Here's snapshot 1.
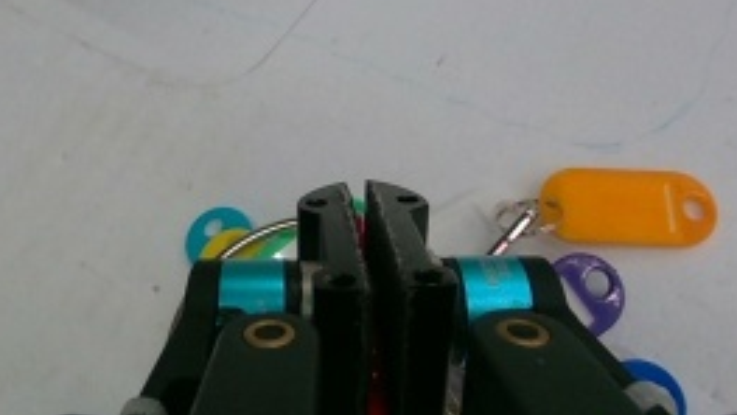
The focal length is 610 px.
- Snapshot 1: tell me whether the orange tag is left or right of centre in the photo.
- right
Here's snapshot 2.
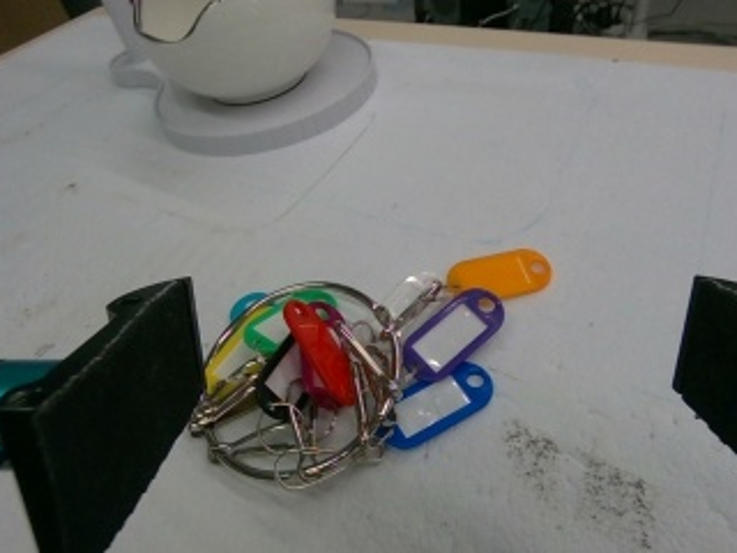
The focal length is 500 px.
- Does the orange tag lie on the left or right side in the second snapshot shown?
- right
